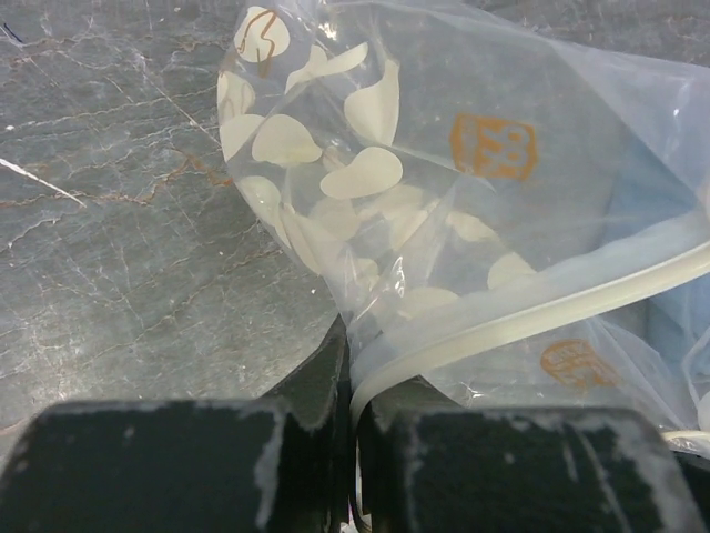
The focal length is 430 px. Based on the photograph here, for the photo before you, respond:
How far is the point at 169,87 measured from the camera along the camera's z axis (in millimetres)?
252

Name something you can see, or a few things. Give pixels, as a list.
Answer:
- zipper [533, 311]

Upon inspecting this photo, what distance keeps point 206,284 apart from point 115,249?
0.170 feet

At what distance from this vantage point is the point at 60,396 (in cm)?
22.3

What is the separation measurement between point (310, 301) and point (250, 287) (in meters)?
0.040

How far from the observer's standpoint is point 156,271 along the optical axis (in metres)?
0.245

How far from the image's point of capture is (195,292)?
25.3 centimetres

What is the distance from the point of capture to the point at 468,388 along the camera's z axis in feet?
1.088

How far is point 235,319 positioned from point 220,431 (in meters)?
0.239

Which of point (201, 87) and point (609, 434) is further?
point (201, 87)

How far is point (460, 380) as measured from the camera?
1.080 ft

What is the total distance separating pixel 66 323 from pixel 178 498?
243mm

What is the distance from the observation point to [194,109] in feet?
0.846

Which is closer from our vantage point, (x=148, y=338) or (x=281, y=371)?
(x=148, y=338)

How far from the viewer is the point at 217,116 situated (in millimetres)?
264

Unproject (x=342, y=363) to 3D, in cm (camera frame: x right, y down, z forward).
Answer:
(-0.4, 2.2, 9.9)

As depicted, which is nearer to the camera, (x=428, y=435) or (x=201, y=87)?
(x=428, y=435)

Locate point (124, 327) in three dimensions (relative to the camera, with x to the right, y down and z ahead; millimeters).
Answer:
(-131, 34, 237)
